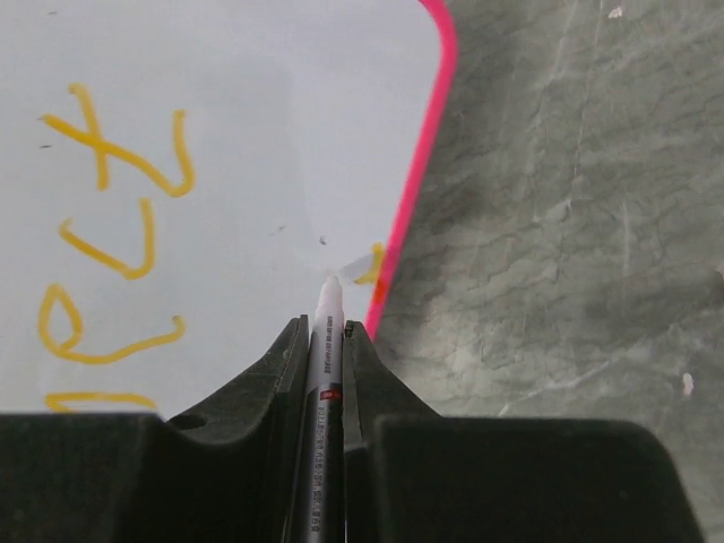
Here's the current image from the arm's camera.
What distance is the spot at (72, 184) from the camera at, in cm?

23.7 cm.

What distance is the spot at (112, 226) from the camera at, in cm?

24.0 cm.

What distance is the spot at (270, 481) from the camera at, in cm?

6.3 cm.

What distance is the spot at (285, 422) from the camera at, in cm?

7.8 cm.

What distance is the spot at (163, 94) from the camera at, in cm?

23.6 cm.

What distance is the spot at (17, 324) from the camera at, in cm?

23.9 cm.

